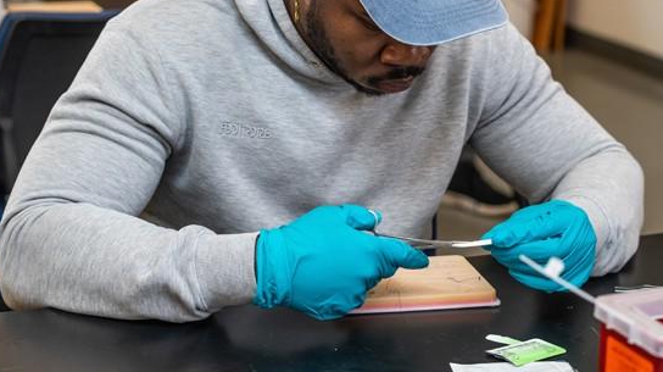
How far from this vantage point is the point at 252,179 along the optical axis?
155 centimetres

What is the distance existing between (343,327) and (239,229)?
33 centimetres

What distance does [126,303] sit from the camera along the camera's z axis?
1.25 m

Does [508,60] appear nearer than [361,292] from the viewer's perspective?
No

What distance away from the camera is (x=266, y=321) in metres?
1.28

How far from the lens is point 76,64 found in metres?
2.13

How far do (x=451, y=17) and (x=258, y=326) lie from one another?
15.7 inches

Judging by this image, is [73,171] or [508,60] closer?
[73,171]

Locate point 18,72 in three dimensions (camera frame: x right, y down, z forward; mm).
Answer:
(-566, -206, 2138)

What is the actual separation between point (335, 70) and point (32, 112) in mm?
900

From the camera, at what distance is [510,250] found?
54.6 inches

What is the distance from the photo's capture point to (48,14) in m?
2.10

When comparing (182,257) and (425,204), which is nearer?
(182,257)

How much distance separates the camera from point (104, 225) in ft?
4.23

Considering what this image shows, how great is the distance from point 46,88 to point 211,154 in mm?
748

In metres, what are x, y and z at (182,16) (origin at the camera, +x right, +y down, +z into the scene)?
(-0.19, -0.21, 1.48)

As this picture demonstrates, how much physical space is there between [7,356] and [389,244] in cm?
41

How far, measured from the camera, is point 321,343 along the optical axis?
1.24 metres

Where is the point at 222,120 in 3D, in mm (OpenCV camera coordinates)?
(-139, -84, 1498)

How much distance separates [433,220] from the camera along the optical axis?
5.69 ft

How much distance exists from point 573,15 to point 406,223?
12.9ft
